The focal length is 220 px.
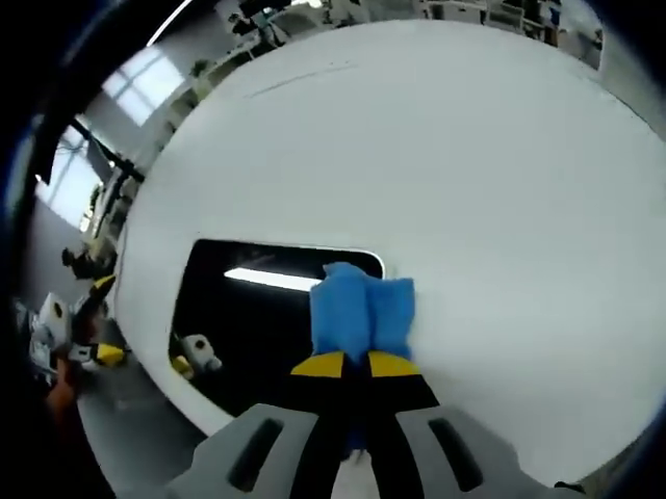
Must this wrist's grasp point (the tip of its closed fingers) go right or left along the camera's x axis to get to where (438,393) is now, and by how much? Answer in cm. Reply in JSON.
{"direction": "right", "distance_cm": 4.9}

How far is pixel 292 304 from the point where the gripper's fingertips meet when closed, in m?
0.060

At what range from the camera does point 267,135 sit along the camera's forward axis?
0.886 feet

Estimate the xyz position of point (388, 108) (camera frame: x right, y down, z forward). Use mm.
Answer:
(53, -174, 217)

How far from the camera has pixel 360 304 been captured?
0.370ft

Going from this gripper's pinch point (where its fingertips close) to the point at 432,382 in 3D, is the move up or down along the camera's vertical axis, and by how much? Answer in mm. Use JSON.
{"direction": "down", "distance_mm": 27}

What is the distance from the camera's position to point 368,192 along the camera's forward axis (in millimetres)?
179

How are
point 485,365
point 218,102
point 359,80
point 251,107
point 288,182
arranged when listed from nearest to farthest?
point 485,365
point 288,182
point 359,80
point 251,107
point 218,102

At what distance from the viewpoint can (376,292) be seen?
0.380 ft

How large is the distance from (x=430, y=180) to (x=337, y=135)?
0.120 meters

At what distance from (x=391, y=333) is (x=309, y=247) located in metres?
0.091

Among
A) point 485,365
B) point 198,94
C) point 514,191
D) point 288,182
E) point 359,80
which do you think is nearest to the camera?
point 485,365

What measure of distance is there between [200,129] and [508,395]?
0.748 metres

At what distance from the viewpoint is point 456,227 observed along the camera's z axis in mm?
146

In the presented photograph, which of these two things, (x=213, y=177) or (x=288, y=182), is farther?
(x=213, y=177)

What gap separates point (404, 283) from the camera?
115 mm

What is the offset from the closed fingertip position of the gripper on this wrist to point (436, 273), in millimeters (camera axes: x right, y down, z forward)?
(51, -42, 12)

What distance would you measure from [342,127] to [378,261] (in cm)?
17.3

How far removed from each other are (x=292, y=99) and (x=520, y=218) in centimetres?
37.0

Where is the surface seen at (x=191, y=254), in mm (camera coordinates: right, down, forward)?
(-185, 0, 220)

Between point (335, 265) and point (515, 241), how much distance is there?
0.134 metres

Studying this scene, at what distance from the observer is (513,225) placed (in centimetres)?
13.2

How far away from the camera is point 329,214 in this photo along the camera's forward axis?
0.183m

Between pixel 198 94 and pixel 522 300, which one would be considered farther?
pixel 198 94

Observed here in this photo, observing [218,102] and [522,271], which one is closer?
[522,271]

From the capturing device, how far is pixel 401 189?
0.562 feet

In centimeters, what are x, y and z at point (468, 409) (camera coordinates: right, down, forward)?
(8.1, 10.2, 9.9)
